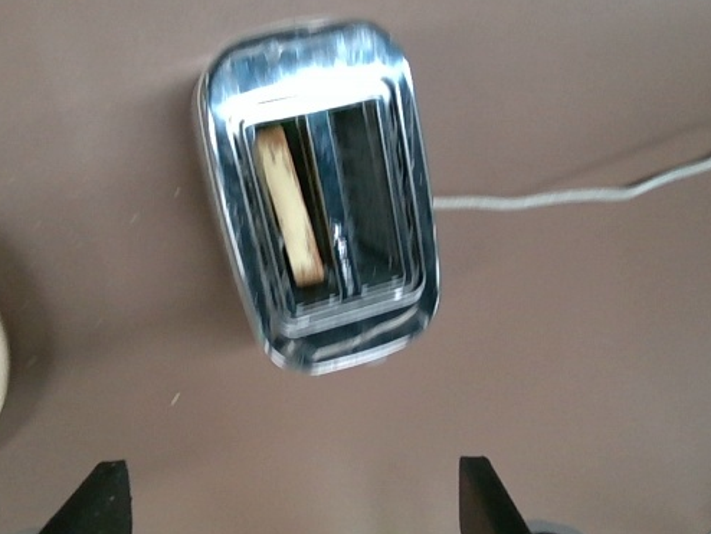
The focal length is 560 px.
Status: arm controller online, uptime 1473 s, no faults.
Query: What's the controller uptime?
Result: The controller uptime is 1473 s.
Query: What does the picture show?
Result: It shows a blurry view from above of a chrome toaster holding one slice of bread, with gripper fingers at the bottom edge.
Query: Give me the range from the camera to the toaster located at [308, 337]. (in inches) Roughly is fine.
Result: 16 inches.
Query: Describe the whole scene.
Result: A shiny metal toaster with two slots sits on a plain brownish surface, with a slice of bread in its left slot and a pale cord running off to the right. Two dark gripper fingers show at the bottom, and the edge of a pale object is just visible at the left.
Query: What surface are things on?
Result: They are on a plain, brownish surface with a few small pale specks on it.
